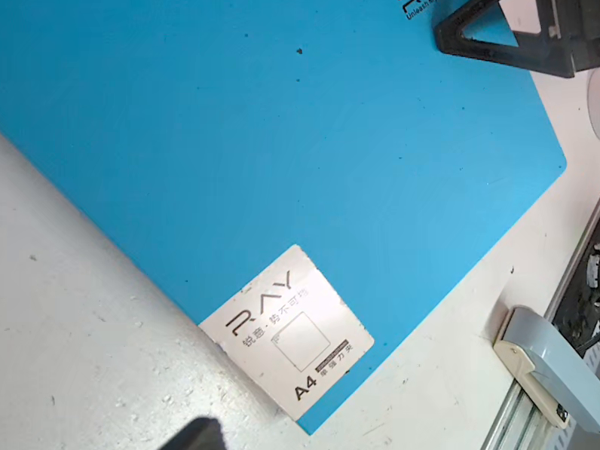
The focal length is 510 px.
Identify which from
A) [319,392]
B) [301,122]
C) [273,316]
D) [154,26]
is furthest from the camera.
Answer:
[319,392]

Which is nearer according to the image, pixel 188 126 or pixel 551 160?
pixel 188 126

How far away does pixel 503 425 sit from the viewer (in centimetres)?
45.4

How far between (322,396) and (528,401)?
0.920 feet

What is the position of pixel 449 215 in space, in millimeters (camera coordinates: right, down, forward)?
(89, -4, 296)

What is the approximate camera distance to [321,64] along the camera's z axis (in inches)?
10.03

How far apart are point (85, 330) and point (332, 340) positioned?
0.111m

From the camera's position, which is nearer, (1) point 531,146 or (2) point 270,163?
(2) point 270,163

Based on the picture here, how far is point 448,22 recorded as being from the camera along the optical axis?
0.851 feet

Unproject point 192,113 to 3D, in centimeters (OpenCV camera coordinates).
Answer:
(-4.3, -4.7, 24.4)

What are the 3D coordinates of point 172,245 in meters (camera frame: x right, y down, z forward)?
(-0.051, 0.007, 0.257)

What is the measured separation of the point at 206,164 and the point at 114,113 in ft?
0.128

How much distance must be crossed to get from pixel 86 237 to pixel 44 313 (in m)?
0.032

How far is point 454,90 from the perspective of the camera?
0.281 metres

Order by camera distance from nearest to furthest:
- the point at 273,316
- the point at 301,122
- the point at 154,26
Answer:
the point at 154,26, the point at 301,122, the point at 273,316

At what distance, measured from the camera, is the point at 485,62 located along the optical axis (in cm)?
26.0

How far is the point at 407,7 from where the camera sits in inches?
10.39

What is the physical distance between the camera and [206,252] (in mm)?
262

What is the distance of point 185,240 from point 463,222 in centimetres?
15.2

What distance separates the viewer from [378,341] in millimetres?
301

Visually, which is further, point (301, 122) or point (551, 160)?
point (551, 160)

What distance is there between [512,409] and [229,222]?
34.7 centimetres

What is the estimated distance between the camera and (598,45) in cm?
22.2
